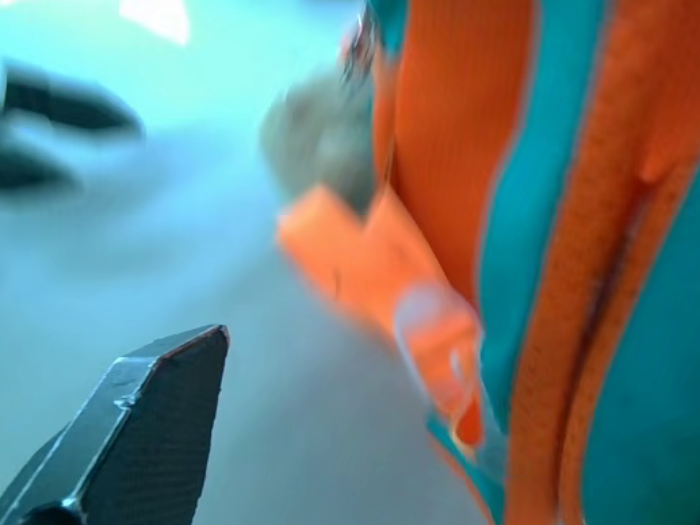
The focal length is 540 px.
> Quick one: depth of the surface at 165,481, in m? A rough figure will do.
0.07 metres, roughly.
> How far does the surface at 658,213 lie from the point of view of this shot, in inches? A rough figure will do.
About 2 inches from the camera.
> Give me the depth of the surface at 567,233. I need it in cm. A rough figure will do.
That's 6 centimetres.
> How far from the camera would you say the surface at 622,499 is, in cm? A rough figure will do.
7 centimetres from the camera.
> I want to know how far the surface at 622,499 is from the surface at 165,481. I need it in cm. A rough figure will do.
6 centimetres
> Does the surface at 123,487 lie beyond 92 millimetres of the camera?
nope
